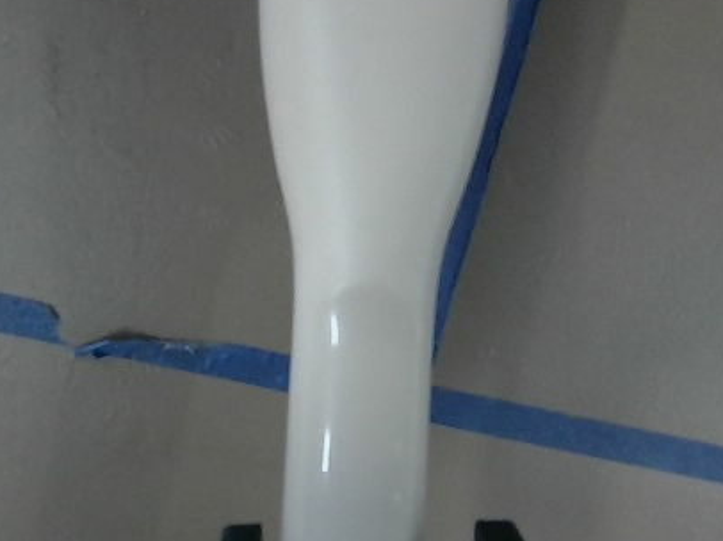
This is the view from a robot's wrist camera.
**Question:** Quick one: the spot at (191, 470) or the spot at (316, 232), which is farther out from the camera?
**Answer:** the spot at (191, 470)

